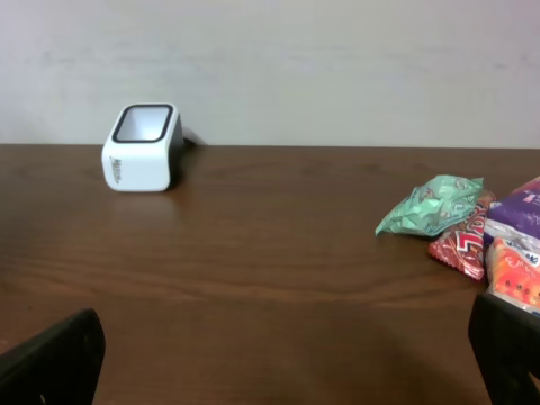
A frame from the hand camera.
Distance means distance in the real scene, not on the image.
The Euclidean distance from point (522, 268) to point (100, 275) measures 38 cm.
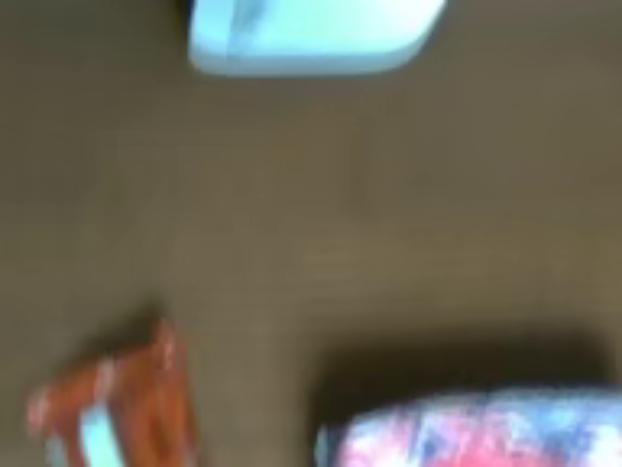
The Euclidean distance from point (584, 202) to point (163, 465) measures 20 cm.
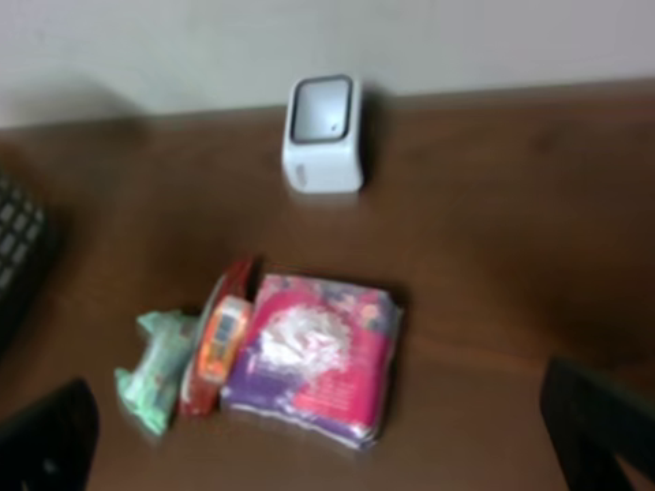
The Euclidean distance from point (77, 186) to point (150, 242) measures 23 cm.
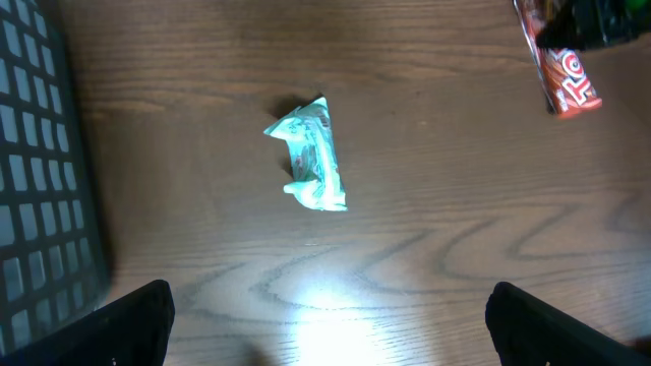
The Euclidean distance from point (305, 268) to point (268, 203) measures 9 cm.
